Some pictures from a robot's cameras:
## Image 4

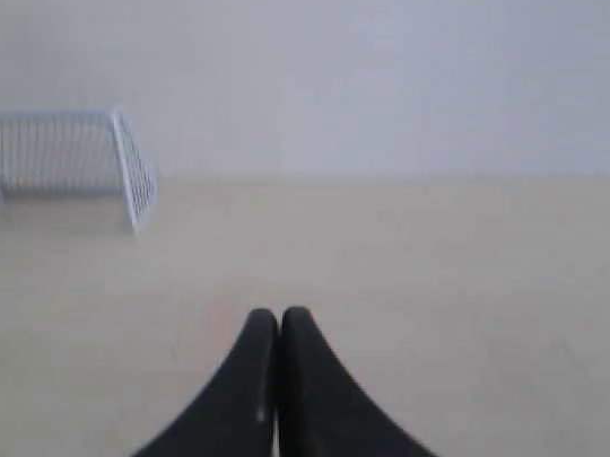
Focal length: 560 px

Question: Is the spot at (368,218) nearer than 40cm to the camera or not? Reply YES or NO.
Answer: NO

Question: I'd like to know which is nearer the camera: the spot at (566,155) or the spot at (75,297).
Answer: the spot at (75,297)

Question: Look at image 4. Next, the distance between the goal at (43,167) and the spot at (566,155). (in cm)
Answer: 63.1cm

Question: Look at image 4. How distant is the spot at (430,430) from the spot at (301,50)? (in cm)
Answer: 42.0cm

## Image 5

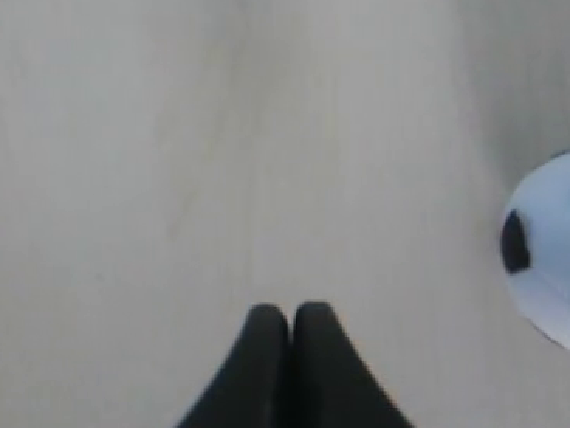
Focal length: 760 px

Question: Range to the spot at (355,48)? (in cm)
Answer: 13.8cm

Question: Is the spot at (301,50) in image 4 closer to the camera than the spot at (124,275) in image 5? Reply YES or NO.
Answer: NO

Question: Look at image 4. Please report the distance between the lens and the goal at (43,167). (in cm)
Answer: 67.0cm

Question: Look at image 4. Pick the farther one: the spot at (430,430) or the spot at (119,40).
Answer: the spot at (119,40)

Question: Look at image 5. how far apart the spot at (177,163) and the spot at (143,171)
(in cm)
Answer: 0.6cm

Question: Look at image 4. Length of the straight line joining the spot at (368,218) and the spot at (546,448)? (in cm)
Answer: 31.0cm

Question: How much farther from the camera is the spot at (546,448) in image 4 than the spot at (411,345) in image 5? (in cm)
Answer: 21.2cm

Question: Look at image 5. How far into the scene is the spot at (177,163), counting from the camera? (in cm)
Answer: 14.0cm

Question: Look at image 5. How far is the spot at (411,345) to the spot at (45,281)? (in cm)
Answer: 6.9cm

